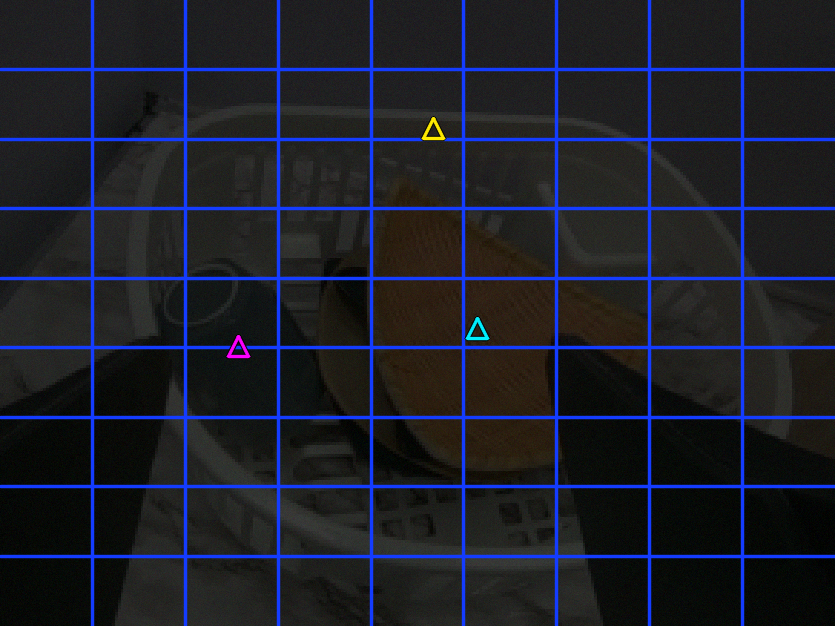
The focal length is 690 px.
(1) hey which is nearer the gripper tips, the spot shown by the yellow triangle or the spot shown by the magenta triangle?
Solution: I'd say the spot shown by the magenta triangle.
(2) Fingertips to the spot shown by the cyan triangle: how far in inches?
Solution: The fingertips are 14.4 inches from the spot shown by the cyan triangle.
